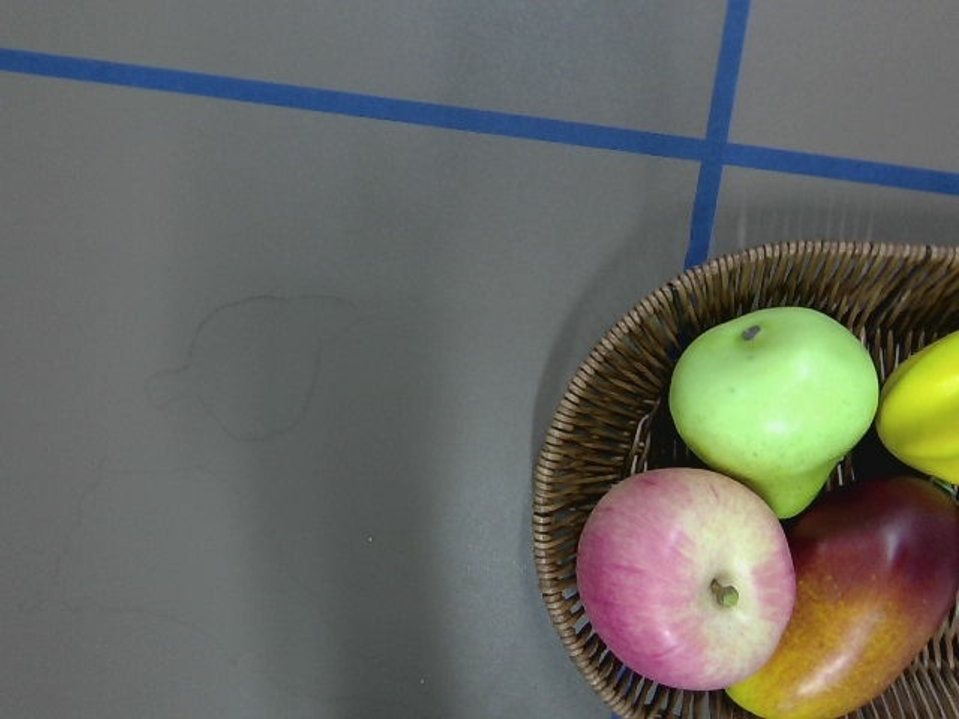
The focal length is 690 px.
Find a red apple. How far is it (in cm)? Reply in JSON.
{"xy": [684, 562], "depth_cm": 25.4}
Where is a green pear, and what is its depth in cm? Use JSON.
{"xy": [773, 390], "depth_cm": 25.5}
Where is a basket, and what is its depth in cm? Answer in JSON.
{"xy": [893, 292], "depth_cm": 29.7}
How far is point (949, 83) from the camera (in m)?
0.312
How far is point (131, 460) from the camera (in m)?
0.335
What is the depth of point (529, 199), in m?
0.320
